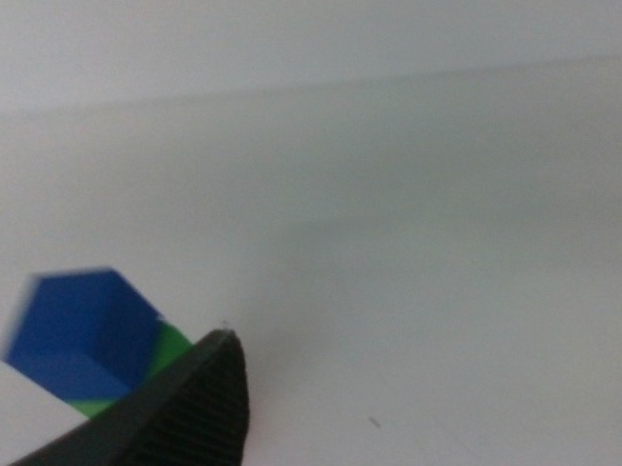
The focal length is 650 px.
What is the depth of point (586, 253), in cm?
48.1
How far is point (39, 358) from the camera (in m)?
0.323
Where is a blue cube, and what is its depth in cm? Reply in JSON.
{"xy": [82, 346], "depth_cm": 31.9}
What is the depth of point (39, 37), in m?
0.674
